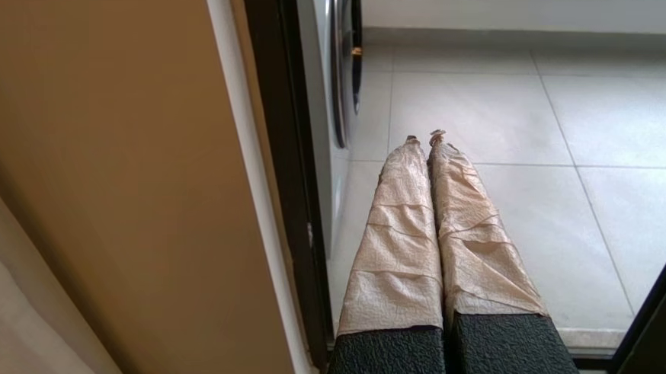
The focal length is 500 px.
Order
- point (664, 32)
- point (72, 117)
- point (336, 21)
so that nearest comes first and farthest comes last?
1. point (72, 117)
2. point (336, 21)
3. point (664, 32)

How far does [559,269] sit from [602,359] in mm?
318

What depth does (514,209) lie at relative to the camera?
1458mm

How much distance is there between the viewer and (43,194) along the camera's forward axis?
62.9 centimetres

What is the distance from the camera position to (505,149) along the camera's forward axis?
5.491ft

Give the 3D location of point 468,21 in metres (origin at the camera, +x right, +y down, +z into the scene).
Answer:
(0.591, -0.722, 2.087)

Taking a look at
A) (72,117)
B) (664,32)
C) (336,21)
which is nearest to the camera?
(72,117)

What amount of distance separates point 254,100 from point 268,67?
4.6 cm

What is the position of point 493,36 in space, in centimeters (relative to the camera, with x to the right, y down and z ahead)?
(71.8, -67.5, 212.8)

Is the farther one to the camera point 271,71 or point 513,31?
point 513,31

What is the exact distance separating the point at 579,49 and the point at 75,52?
6.944 feet

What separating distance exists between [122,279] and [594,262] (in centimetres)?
115.2

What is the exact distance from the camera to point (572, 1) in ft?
6.381

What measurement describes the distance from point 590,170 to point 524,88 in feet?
1.731

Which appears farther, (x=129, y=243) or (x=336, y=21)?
(x=336, y=21)

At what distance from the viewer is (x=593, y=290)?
3.980ft

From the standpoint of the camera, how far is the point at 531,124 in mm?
1768

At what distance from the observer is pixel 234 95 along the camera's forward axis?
0.527m

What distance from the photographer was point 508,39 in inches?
83.76

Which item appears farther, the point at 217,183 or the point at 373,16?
the point at 373,16

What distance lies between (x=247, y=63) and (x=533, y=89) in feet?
5.440

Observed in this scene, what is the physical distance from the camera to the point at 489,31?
2.101 metres

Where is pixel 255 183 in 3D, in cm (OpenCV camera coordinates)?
(-9.2, -0.4, 61.2)
